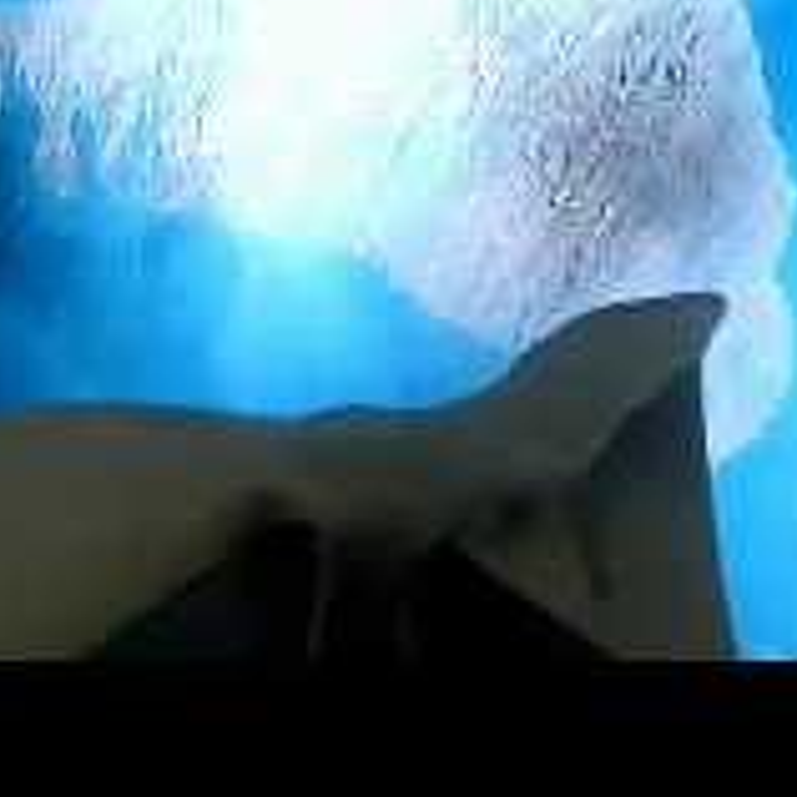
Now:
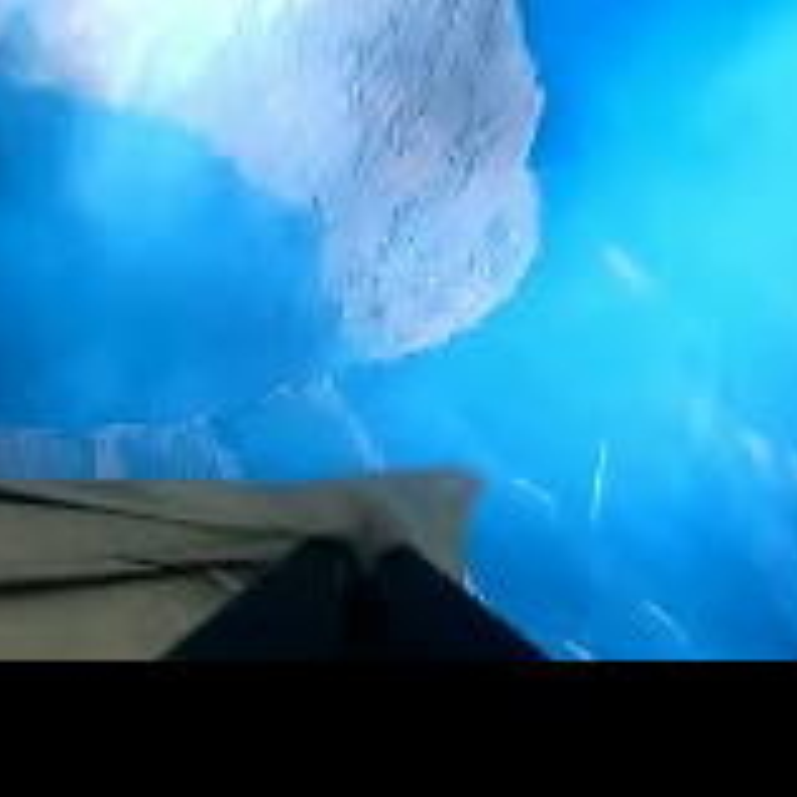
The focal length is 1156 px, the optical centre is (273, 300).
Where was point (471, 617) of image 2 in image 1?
on the gripper
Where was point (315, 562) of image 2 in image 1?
on the gripper
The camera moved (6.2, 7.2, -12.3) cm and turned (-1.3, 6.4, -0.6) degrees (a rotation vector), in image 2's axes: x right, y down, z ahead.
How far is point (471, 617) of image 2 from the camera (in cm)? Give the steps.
Match in image 1: it moves with the camera, so can't triangulate
Estimated depth ≈ 12.6 cm
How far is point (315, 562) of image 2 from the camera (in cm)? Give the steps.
Match in image 1: it moves with the camera, so can't triangulate
Estimated depth ≈ 14.4 cm
